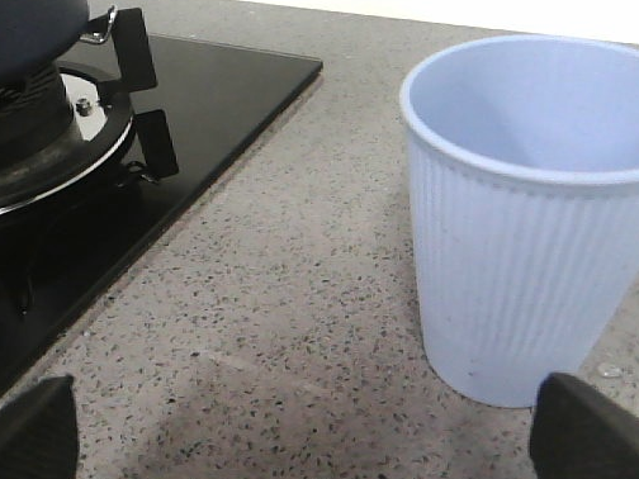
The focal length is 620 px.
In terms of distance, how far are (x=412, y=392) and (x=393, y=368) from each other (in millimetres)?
13

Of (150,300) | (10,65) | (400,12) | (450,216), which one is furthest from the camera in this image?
(400,12)

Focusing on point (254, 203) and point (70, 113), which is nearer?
point (254, 203)

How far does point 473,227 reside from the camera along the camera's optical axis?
16.6 cm

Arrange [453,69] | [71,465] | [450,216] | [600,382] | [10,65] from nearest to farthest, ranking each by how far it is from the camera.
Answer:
[71,465], [450,216], [453,69], [600,382], [10,65]

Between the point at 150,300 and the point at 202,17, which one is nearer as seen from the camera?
the point at 150,300

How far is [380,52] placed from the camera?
45.7 centimetres

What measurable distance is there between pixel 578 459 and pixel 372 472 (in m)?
0.122

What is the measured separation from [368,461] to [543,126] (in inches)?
5.02

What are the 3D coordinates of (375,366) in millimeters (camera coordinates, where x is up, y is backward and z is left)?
(-49, -238, -22)

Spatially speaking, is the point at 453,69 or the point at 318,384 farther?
the point at 318,384

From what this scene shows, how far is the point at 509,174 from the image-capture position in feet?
0.485

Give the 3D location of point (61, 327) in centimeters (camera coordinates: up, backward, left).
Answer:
(-3.6, -25.6, 10.6)

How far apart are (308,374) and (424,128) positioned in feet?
0.370

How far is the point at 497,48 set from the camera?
0.202 metres

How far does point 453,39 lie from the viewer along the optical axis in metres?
0.466

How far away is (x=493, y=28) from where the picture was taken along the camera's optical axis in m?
0.477

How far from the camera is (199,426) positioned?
221 mm

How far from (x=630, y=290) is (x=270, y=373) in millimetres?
154

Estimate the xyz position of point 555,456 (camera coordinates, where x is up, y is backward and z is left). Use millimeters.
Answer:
(-34, -99, -37)

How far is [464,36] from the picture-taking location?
46.9cm

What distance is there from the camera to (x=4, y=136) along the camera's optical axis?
0.326 metres

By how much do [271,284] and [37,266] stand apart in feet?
0.352
